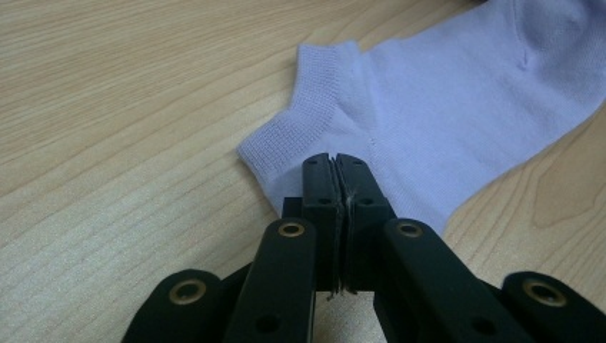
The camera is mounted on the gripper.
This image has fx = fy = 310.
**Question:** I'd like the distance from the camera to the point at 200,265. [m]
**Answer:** Around 0.096 metres.

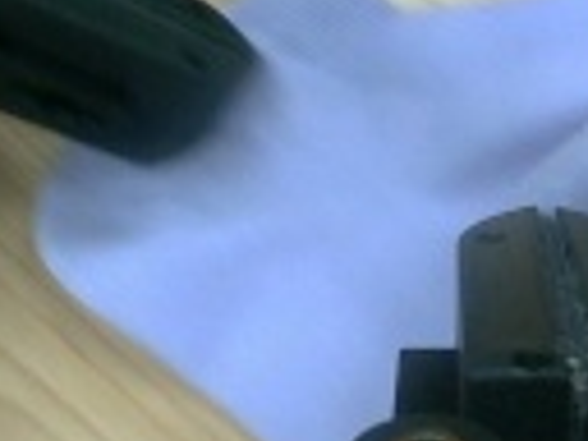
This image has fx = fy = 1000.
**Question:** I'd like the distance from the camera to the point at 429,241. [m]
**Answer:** Around 0.151 metres.

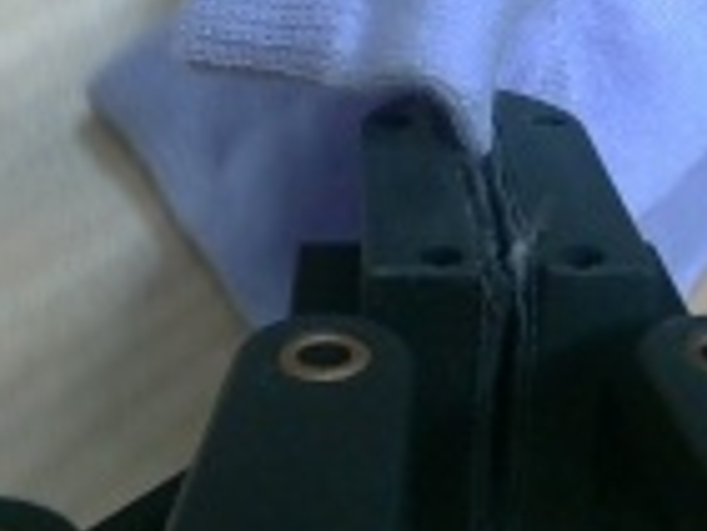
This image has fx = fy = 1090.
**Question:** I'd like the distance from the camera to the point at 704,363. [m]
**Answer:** Around 0.069 metres.

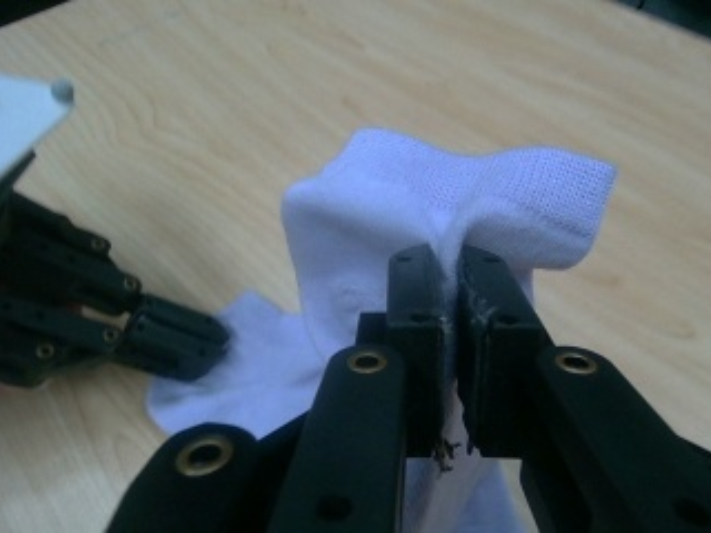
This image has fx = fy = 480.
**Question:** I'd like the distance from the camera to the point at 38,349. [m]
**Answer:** Around 0.182 metres.

